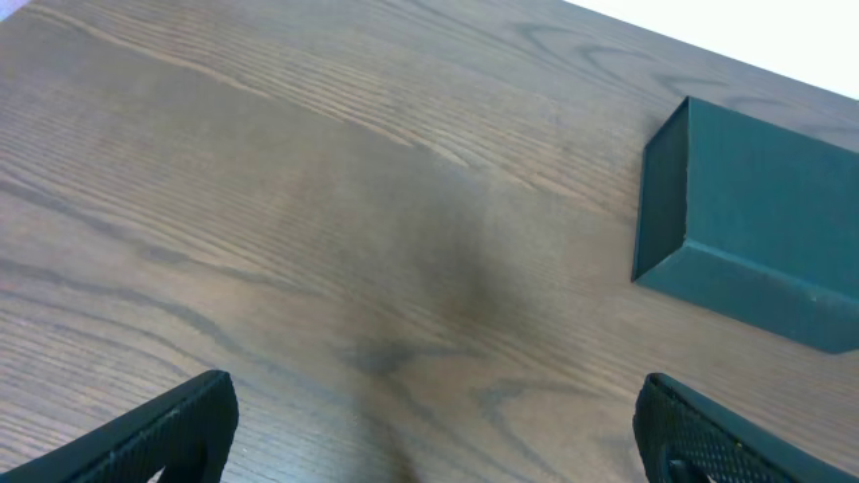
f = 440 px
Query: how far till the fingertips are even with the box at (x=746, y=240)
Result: 24.1cm
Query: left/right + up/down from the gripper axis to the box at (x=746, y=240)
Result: right by 25.0cm, then down by 7.9cm
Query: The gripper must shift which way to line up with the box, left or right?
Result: right
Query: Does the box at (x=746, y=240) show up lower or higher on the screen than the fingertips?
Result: higher
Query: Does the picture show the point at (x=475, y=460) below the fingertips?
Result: yes
